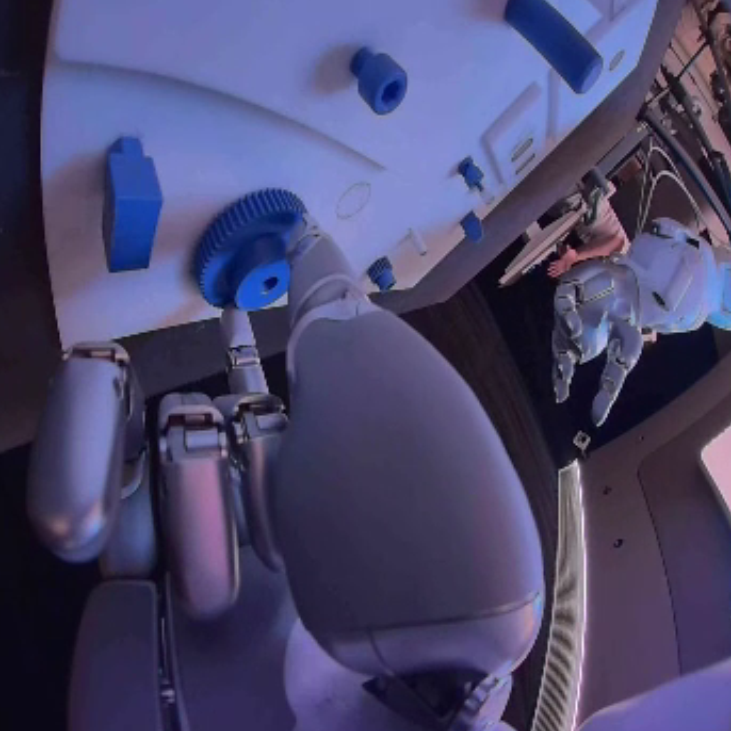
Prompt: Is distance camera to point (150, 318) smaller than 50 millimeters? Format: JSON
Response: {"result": false}

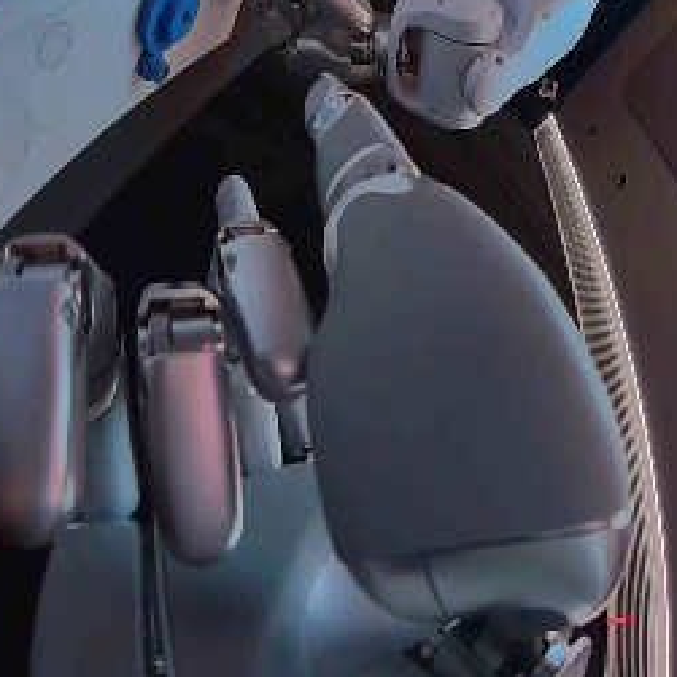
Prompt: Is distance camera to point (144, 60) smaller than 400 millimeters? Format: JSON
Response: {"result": true}

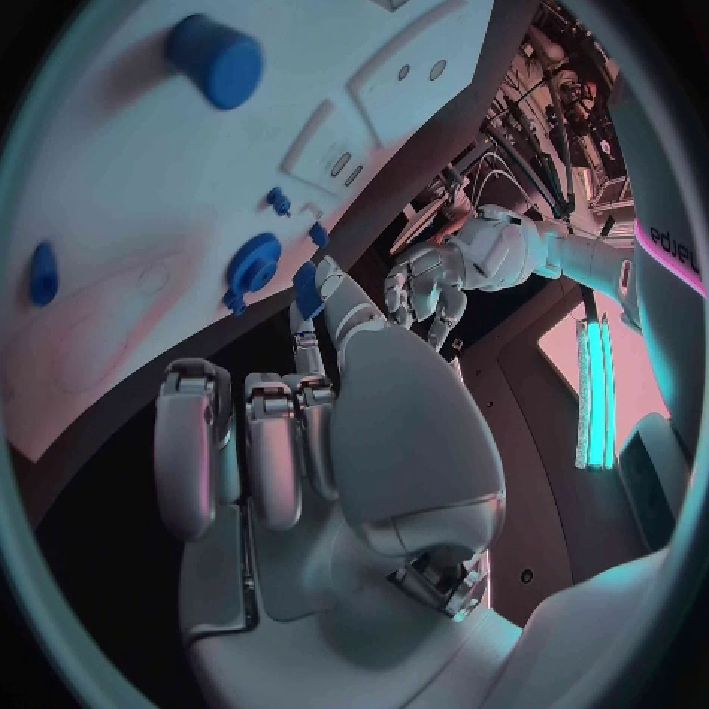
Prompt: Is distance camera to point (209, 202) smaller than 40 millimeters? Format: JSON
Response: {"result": false}

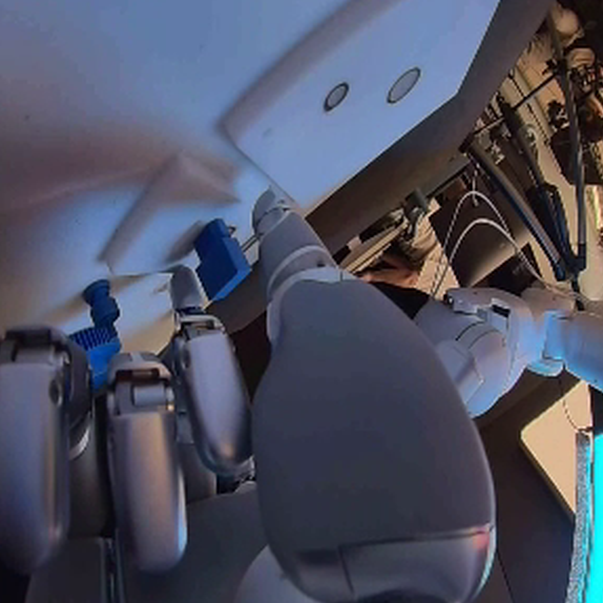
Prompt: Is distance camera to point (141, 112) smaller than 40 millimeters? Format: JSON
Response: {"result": false}

